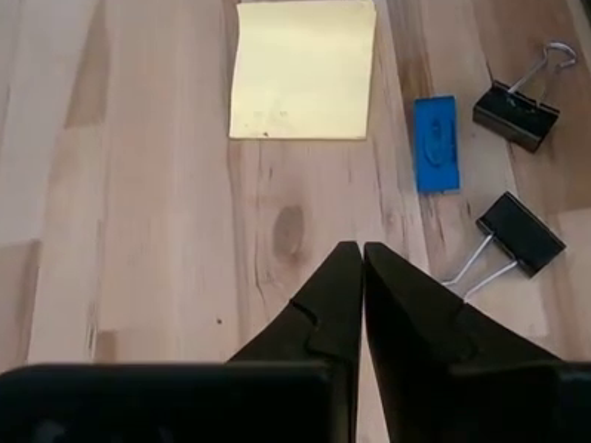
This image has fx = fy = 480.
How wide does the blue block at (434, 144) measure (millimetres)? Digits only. 19
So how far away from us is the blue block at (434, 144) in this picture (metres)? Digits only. 0.228
